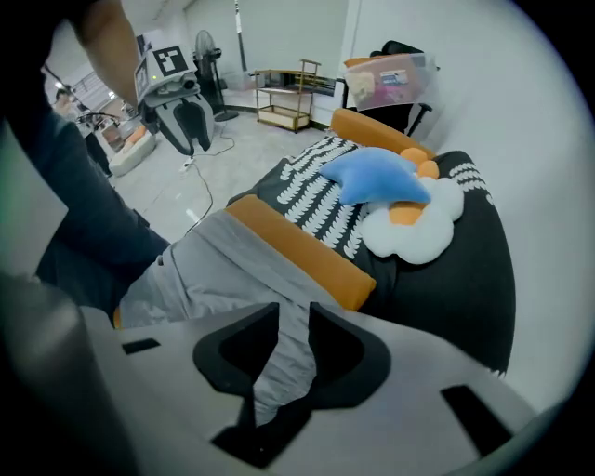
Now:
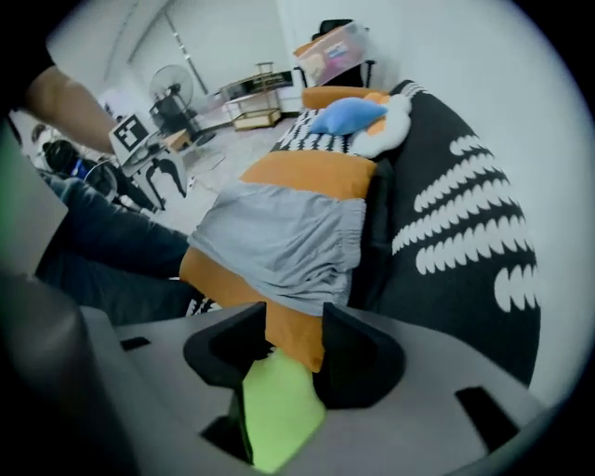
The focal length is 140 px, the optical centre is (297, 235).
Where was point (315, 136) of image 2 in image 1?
[324, 183]
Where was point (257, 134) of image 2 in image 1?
[276, 134]
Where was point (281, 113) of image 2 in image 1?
[309, 121]
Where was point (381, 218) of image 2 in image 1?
hidden
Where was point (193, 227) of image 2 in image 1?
[170, 216]
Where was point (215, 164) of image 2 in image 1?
[220, 150]
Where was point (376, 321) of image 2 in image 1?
on the gripper
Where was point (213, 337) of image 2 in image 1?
on the gripper
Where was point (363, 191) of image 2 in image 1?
hidden
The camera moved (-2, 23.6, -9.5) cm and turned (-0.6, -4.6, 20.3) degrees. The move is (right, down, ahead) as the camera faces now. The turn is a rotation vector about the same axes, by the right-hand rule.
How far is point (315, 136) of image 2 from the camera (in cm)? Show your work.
In image 1: (324, 183)
Lens distortion: too large to triangulate
Estimated depth ≈ 58.8 cm
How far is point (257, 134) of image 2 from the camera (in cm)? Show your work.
In image 1: (276, 134)
Lens distortion: too large to triangulate
Estimated depth ≈ 152.9 cm
